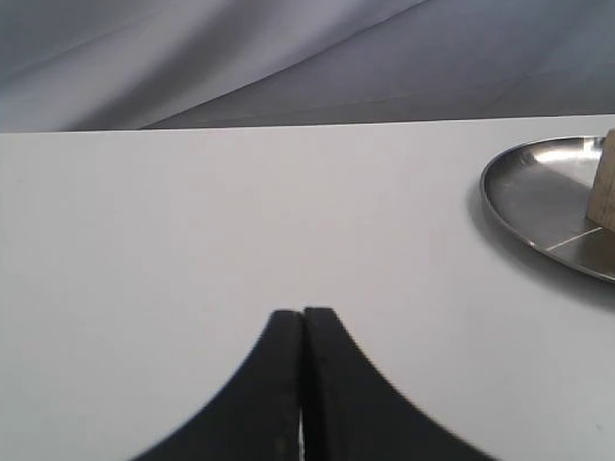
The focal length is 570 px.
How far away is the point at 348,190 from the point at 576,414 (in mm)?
275

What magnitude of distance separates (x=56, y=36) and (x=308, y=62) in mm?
427

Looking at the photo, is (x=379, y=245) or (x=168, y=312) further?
(x=379, y=245)

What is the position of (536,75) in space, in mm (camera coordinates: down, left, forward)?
(-278, -412, 1033)

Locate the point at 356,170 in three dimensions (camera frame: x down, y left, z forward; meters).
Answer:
(-0.059, -0.049, 0.561)

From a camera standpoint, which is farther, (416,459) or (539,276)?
(539,276)

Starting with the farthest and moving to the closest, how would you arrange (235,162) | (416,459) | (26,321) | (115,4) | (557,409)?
(115,4), (235,162), (26,321), (557,409), (416,459)

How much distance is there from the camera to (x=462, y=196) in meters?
0.513

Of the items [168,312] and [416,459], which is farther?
[168,312]

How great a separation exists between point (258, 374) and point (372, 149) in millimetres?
525

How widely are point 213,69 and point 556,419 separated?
2.817 feet

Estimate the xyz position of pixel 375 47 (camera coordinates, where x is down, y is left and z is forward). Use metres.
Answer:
(-0.319, -0.118, 0.994)

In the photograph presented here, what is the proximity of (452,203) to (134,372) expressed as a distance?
0.987ft

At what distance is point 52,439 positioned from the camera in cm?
31.2

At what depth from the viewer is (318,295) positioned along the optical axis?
40.0 centimetres

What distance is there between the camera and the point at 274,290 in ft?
1.335

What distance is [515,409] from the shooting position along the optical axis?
31.7cm

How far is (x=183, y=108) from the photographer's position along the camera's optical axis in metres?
1.057

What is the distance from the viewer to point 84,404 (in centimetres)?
33.0

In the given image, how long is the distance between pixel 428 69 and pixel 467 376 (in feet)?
2.597

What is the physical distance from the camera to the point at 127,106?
3.408 ft

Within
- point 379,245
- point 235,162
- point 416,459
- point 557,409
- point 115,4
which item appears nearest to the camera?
point 416,459

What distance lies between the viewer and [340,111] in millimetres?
1068
